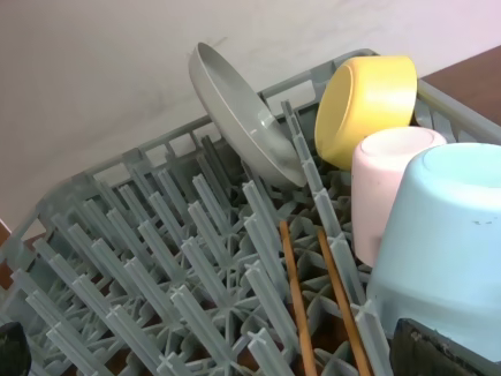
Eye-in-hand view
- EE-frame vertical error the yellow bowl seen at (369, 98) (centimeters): up: 1.7
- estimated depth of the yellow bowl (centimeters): 31.3
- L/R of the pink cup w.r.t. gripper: right
